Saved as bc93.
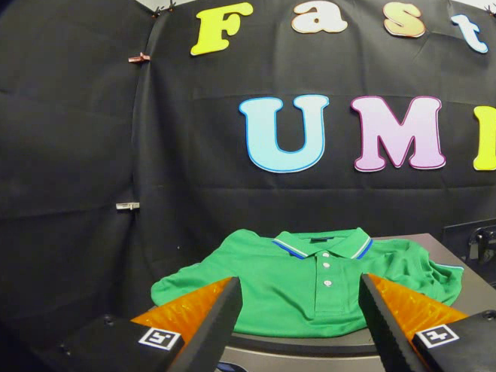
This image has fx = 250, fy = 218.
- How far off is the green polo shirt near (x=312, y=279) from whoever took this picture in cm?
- About 28 centimeters from the camera.
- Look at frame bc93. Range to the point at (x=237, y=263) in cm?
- The camera is 33 centimeters from the point at (x=237, y=263).
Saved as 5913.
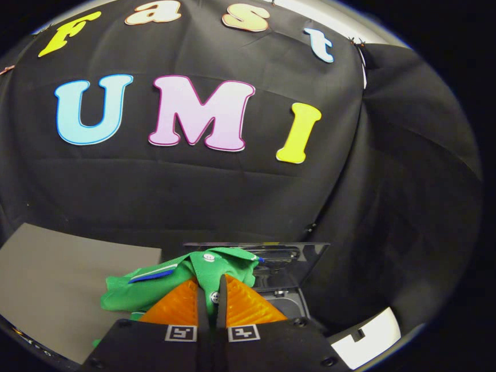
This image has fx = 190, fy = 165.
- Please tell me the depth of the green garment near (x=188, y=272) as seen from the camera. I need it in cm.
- Roughly 13 centimeters from the viewpoint.
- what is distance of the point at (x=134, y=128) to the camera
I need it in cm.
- I'd estimate 55 centimeters.
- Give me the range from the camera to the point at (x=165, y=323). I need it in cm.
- The depth is 6 centimeters.
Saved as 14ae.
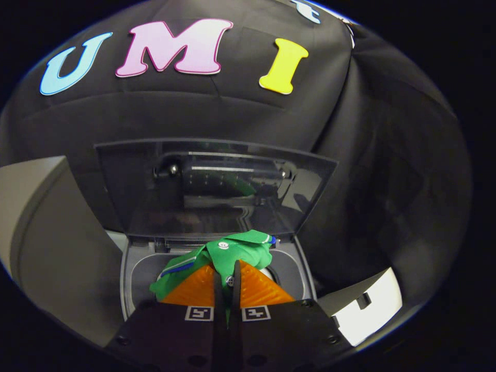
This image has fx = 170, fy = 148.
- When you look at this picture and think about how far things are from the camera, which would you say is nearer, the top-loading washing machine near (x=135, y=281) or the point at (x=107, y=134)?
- Going with the top-loading washing machine near (x=135, y=281).
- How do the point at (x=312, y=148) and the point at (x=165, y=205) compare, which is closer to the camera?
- Pretty sure it's the point at (x=165, y=205).
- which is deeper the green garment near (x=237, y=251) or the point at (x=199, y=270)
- The green garment near (x=237, y=251) is farther.
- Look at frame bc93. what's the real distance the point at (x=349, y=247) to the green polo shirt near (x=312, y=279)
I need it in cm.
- Estimated: 10 centimeters.
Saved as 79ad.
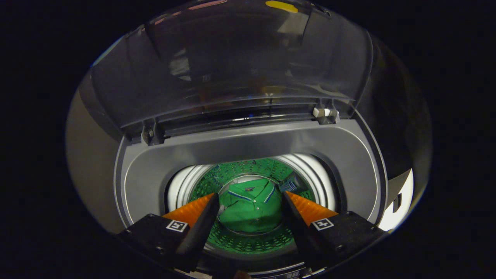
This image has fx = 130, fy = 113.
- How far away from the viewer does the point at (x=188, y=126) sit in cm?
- Roughly 14 centimeters.
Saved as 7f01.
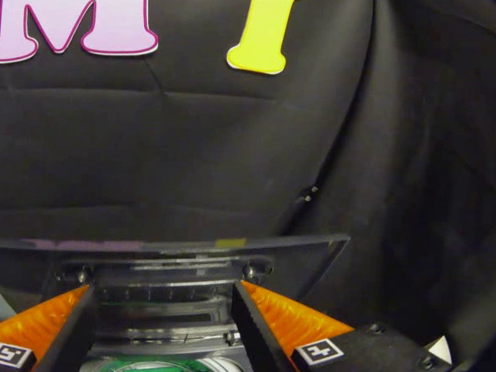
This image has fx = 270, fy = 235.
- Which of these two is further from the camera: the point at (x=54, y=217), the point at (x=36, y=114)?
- I'd go with the point at (x=54, y=217).
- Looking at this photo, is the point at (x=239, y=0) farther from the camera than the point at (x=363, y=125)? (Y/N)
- N
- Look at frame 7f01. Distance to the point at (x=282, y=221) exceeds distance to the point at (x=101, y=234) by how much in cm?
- 28 centimeters farther.
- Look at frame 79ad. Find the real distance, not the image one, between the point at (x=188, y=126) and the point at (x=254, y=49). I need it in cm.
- Best guess: 12 centimeters.
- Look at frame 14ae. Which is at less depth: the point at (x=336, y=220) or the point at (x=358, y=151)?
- I'd say the point at (x=358, y=151).
